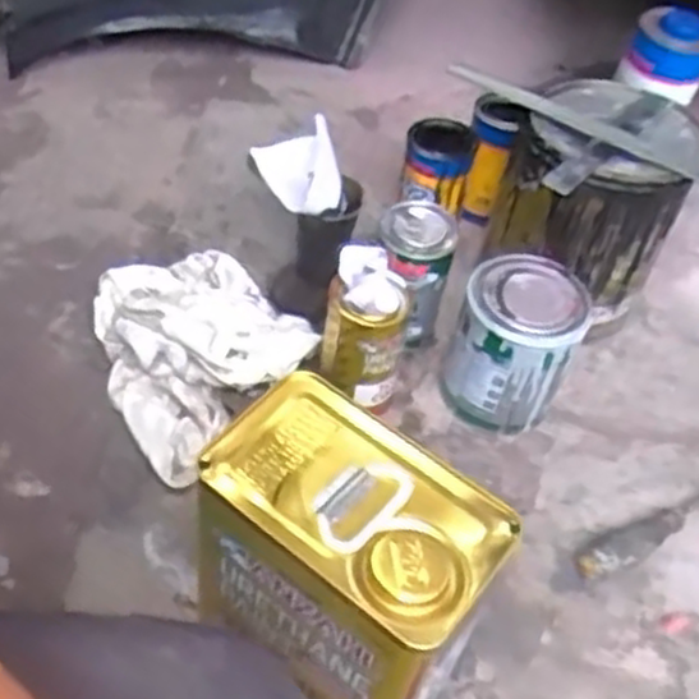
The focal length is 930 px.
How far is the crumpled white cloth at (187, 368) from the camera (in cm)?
90.0
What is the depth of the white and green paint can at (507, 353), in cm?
84.8
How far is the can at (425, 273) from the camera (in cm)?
90.0
